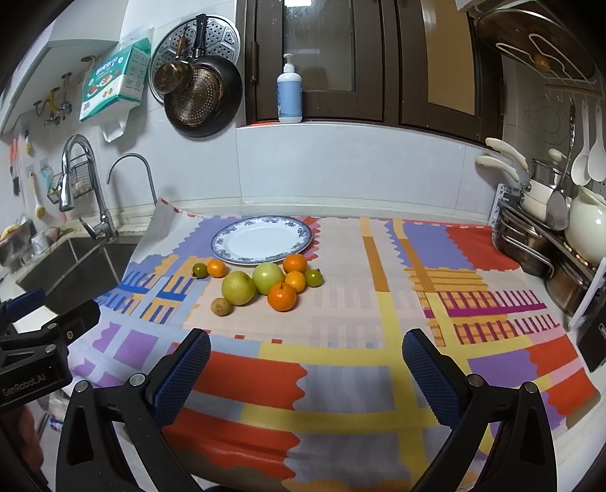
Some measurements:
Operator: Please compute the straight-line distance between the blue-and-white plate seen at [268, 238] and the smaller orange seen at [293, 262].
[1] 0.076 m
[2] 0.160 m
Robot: 2
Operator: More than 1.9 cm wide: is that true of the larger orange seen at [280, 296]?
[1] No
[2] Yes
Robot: 2
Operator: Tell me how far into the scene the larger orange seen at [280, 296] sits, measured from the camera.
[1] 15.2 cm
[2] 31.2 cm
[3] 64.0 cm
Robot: 2
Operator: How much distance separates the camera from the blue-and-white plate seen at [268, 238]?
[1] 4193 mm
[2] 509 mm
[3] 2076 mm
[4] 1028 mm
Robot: 2
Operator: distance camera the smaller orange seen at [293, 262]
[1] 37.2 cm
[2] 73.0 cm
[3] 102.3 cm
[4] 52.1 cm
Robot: 1
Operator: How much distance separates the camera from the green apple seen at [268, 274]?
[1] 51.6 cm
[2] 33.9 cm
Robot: 2
